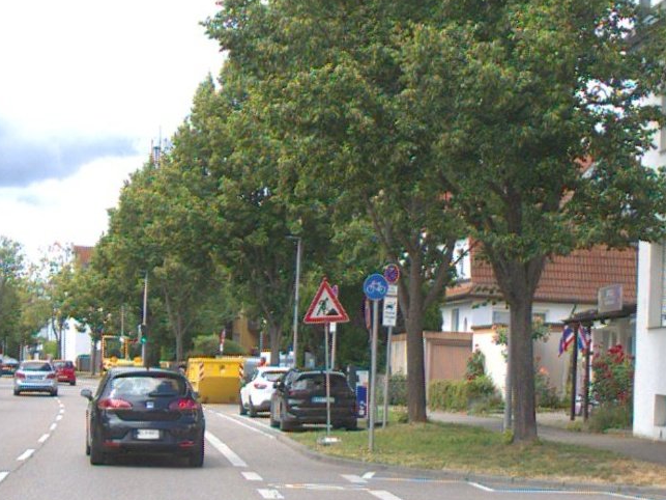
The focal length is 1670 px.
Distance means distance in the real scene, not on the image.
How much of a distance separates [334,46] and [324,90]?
1.57m

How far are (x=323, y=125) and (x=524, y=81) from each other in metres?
3.13

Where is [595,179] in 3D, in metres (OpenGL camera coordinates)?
(3.98, 1.01, -26.04)

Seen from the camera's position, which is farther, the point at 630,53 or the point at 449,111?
the point at 630,53

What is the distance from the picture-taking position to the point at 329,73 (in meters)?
25.7

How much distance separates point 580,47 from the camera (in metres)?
25.6

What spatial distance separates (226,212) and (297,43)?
3588 cm

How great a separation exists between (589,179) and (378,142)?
10.8ft

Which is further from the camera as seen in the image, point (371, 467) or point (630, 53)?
point (630, 53)

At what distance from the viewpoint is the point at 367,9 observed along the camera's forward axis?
2638 cm

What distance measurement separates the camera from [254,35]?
27.4 meters

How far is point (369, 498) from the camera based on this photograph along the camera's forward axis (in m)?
19.7

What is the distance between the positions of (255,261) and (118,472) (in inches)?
1704

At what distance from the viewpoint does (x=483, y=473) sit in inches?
938

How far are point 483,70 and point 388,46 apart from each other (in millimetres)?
2939

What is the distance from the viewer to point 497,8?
89.4 feet

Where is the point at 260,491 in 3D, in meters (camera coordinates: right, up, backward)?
(-0.88, -2.81, -20.32)

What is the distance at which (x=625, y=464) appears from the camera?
25433mm

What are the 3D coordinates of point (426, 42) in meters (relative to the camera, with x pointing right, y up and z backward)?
(1.33, 2.83, -24.44)

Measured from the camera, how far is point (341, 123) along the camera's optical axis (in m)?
26.1

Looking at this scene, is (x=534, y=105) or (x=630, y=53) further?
(x=630, y=53)
